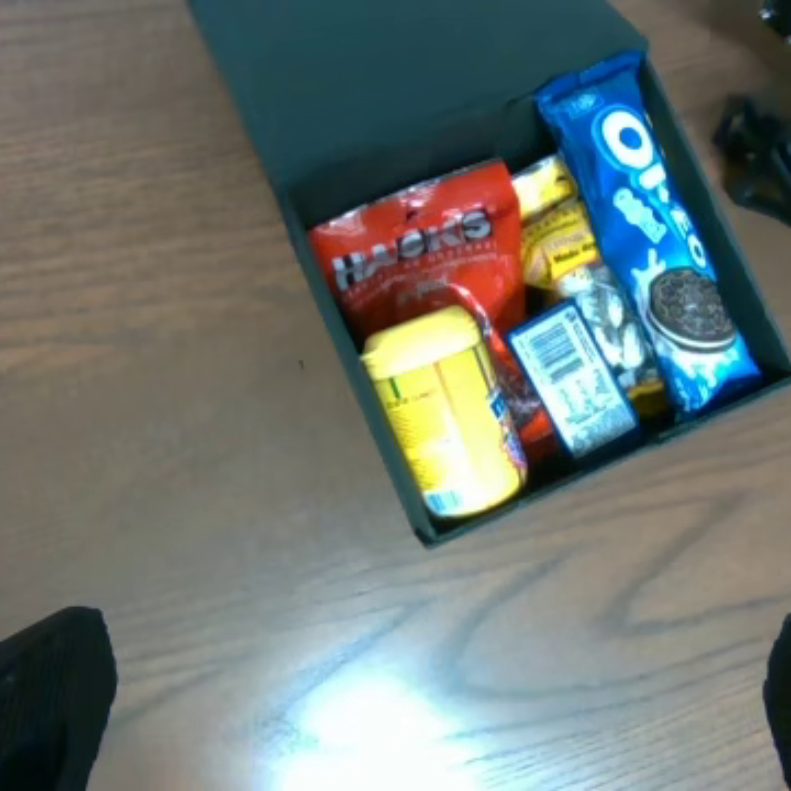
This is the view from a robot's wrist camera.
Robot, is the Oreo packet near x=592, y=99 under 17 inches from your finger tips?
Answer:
Yes.
